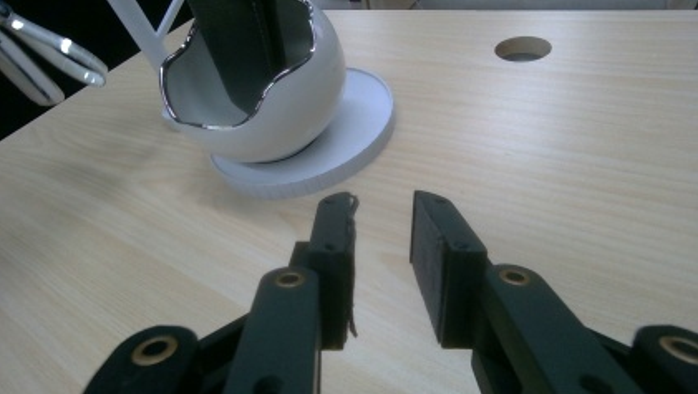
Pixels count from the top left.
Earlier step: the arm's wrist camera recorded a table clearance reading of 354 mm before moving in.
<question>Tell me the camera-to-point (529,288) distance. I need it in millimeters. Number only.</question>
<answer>65</answer>
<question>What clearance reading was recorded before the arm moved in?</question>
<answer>354 mm</answer>
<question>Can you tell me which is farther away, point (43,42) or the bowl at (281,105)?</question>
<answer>point (43,42)</answer>
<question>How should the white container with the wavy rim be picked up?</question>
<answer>Grip it gently and keep it steady, since it looks smooth and possibly breakable, and mind the dark item inside.</answer>
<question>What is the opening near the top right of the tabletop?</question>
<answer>It's a round hole cut through the wooden surface, like one for passing cables.</answer>
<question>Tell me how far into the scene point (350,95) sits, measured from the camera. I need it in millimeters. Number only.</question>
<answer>320</answer>
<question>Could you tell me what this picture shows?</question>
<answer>A black two-fingered gripper reaches over a light wood table, where a white, wavy-rimmed bowl holding something dark sits on a round pale base, with a shiny metallic object at the left edge.</answer>
